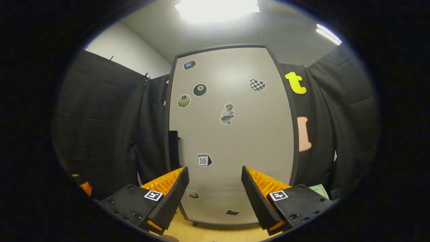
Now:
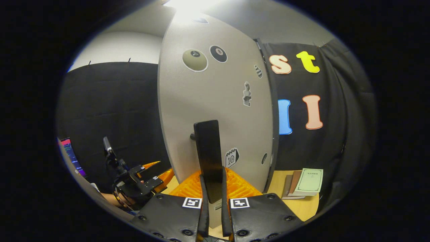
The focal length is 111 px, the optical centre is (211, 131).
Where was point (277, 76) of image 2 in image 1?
hidden
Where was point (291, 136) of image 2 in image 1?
hidden
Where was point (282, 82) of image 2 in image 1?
hidden
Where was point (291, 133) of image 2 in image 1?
hidden
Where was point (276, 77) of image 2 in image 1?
hidden
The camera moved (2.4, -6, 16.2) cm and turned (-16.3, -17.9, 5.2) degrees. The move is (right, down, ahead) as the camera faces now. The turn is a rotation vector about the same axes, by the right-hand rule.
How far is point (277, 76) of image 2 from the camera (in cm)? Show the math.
In image 1: hidden, so can't triangulate
Depth ≈ 56.4 cm
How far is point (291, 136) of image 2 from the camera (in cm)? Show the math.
In image 1: hidden, so can't triangulate
Depth ≈ 63.0 cm
